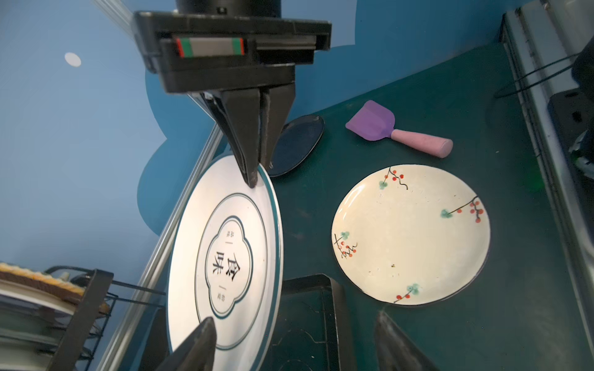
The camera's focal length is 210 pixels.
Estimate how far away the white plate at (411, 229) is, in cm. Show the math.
True span ≈ 19.1 cm
Opposite edges: (410, 164), (410, 304)
Span in the image = 304 - 164 = 140 px
Depth = focal length × true span / span in the image = 210 × 19.1 / 140 = 28.7 cm
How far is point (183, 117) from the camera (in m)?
0.630
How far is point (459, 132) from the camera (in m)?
0.329
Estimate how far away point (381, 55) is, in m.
0.459
